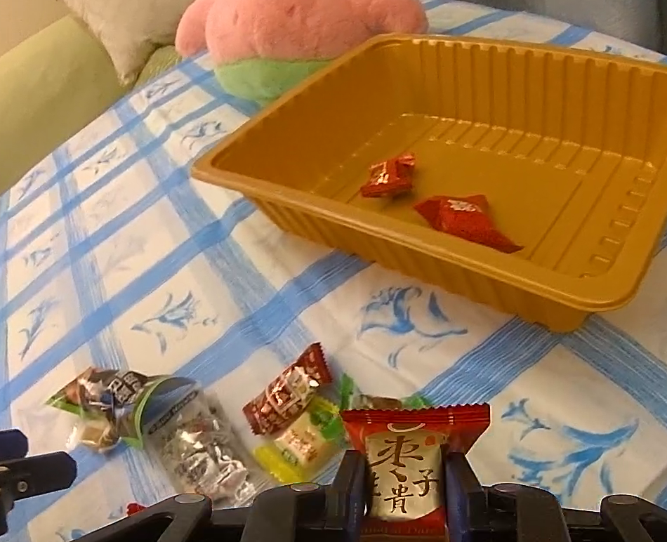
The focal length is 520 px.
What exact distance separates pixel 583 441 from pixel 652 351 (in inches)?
2.33

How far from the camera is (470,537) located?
8.6 cm

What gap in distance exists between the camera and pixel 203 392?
0.266 m

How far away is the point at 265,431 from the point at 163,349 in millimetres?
115

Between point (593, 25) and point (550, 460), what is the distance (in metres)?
0.478

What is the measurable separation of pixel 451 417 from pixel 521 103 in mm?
284

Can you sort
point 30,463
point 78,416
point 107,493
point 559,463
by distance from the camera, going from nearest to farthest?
point 559,463 < point 30,463 < point 107,493 < point 78,416

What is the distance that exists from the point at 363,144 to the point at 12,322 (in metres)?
0.356

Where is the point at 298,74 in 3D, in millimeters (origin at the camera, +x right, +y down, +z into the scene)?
(-34, -176, 447)

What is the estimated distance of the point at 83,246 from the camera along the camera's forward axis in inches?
18.45

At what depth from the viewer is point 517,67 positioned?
0.341 meters

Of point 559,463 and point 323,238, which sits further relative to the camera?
point 323,238

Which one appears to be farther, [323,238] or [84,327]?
[84,327]

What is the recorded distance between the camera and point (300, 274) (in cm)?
32.7

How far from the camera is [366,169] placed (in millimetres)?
385

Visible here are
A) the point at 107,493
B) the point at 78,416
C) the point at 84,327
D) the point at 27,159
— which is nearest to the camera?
the point at 107,493

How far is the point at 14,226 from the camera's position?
1.914 feet

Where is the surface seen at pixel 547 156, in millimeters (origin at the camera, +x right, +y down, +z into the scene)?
(145, -83, 337)

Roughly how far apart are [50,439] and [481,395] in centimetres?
28.1

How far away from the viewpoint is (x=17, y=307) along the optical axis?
44.4 cm

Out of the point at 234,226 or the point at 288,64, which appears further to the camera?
the point at 288,64

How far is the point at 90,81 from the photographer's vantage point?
1.326 metres

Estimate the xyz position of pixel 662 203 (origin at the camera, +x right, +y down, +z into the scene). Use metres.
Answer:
(0.137, -0.033, 0.190)
